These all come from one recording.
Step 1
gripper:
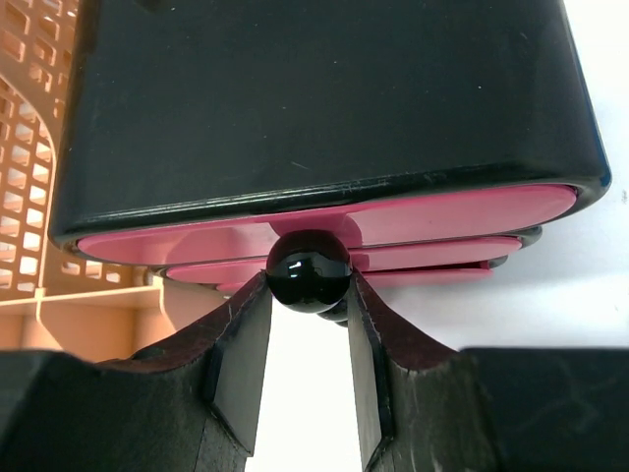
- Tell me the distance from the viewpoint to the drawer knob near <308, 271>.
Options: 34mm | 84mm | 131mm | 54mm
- 131mm
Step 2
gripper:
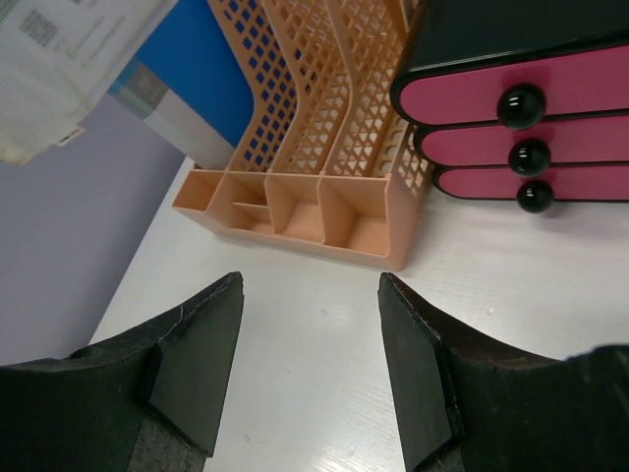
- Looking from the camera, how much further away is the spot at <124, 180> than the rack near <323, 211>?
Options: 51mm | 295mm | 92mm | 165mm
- 295mm
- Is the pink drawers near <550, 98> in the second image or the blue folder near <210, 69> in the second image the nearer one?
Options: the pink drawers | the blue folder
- the pink drawers
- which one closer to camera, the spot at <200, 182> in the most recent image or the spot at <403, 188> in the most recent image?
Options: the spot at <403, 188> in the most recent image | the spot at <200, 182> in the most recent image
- the spot at <403, 188> in the most recent image
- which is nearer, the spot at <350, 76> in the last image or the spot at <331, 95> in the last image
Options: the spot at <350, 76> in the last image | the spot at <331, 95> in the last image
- the spot at <350, 76> in the last image
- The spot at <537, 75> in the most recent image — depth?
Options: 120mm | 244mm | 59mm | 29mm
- 244mm
